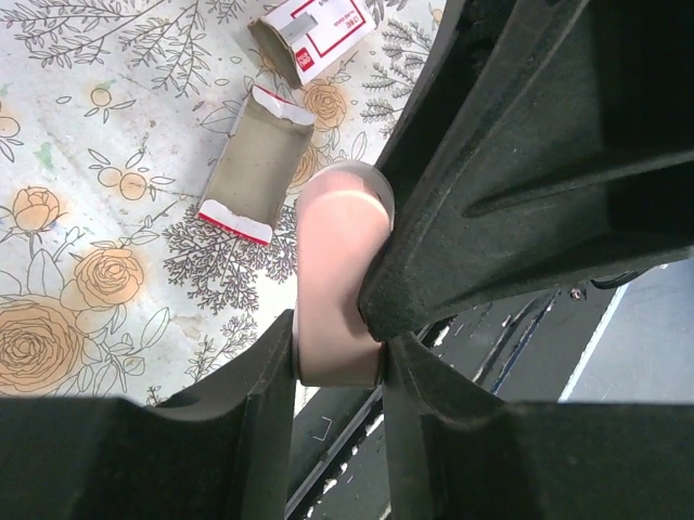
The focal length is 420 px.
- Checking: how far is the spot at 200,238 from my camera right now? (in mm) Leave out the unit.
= 207
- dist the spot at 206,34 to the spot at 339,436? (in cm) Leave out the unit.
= 23.1
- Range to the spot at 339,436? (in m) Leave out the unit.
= 0.247
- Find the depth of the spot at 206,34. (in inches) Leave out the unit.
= 8.4
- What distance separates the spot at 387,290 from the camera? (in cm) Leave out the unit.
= 9.8
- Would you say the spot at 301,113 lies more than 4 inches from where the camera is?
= Yep.
